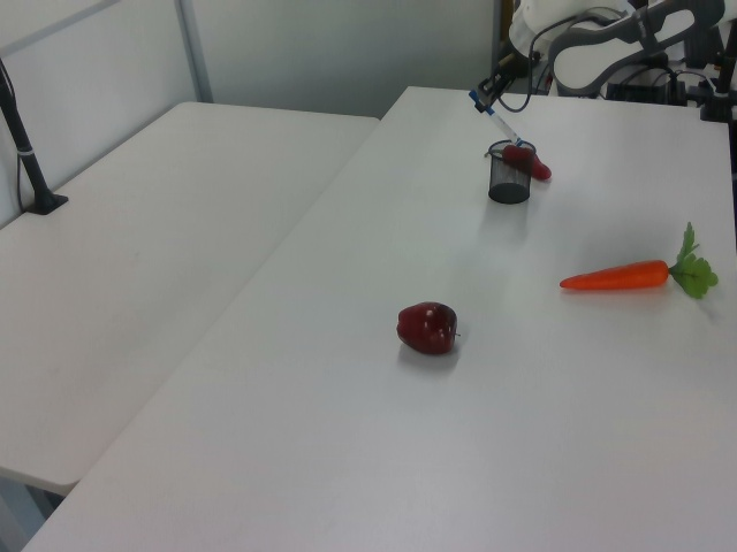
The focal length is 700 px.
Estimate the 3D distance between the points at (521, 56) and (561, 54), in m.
0.158
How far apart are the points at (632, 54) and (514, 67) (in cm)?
25.4
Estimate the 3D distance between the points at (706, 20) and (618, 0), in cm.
17.4
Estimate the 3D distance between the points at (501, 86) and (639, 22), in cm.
33.7
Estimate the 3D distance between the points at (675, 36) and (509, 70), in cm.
32.1
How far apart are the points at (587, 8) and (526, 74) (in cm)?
16.7
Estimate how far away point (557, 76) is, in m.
1.080
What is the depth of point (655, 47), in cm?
98.7
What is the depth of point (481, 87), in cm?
126.3
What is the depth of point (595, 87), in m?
1.072
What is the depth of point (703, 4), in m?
0.925
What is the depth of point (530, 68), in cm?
122.2
